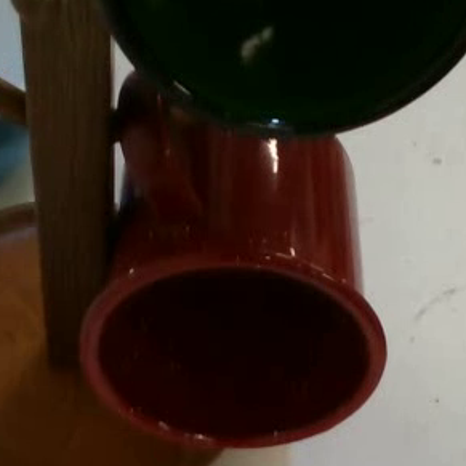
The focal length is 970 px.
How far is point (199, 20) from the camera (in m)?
0.23
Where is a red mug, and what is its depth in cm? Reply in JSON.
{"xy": [234, 332], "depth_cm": 38.3}
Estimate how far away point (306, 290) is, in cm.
37.1
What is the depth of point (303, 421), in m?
0.35
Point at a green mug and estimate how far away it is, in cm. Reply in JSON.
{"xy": [269, 52], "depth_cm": 23.7}
